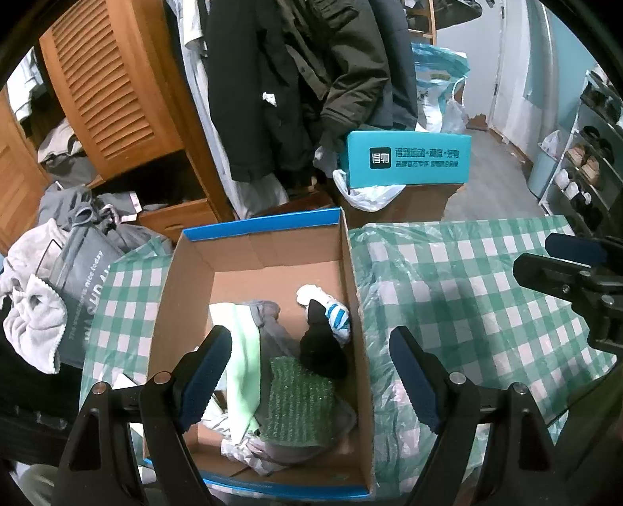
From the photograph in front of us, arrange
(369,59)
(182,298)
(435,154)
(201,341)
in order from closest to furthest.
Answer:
1. (182,298)
2. (201,341)
3. (369,59)
4. (435,154)

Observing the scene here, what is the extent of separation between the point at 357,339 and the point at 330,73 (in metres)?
0.591

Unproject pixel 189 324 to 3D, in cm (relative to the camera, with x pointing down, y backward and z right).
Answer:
(9.7, -29.5, -16.9)

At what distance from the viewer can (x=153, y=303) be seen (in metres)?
0.378

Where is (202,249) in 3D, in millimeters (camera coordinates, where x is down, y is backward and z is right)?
(-6, -343, -166)

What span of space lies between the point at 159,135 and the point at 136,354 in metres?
0.573

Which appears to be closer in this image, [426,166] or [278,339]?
[278,339]

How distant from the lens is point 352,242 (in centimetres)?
38.2

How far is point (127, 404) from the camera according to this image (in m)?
0.053

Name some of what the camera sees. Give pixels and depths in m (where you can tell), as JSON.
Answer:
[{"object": "black sock", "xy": [321, 348], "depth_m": 0.244}, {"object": "bag", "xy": [74, 265]}, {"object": "open cardboard box", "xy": [352, 297]}, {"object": "light green cloth", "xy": [242, 368], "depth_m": 0.236}, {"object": "wooden wardrobe", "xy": [113, 95]}, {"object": "grey garment", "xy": [267, 313], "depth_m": 0.293}]

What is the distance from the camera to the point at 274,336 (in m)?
0.274

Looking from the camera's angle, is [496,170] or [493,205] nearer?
[493,205]

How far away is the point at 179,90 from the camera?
0.506 metres

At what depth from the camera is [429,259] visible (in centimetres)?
36.1

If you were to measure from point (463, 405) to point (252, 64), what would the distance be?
0.600 m

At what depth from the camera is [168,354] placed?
0.780 feet

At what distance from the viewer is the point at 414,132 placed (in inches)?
18.66

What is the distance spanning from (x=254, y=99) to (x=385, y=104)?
300 millimetres
